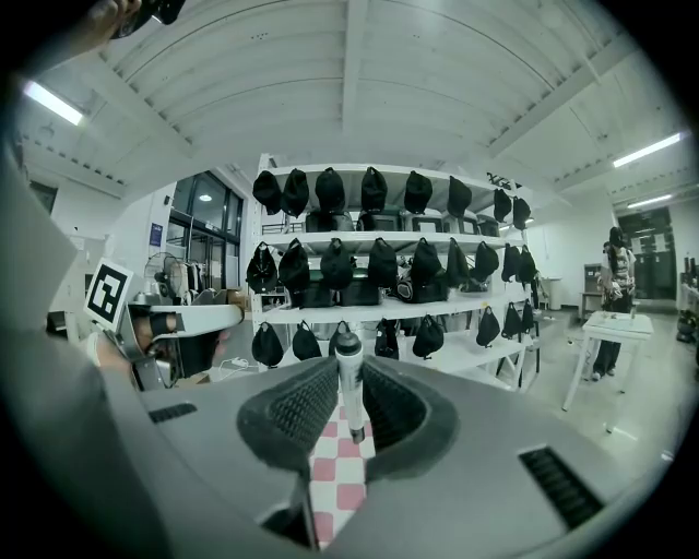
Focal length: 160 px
Input: Say the depth of pixel (389, 143). Reply in plain English.
Output: The estimated depth of pixel (389, 143) from the camera is 1.631 meters.
Input: Tell me how far into the scene pixel (411, 139) sits, measured from the camera. Reply in plain English.
Output: Pixel (411, 139) sits 1.542 meters from the camera.
Input: Pick the farther one: pixel (232, 339) or pixel (486, 273). Reply in plain English.
Output: Of the pair pixel (232, 339) and pixel (486, 273), the one farther out is pixel (232, 339).
Input: Length of the straight line joining pixel (371, 307) and pixel (232, 339)? Reply in plain English.
Output: A string stretched from pixel (371, 307) to pixel (232, 339) would measure 2.577 meters.
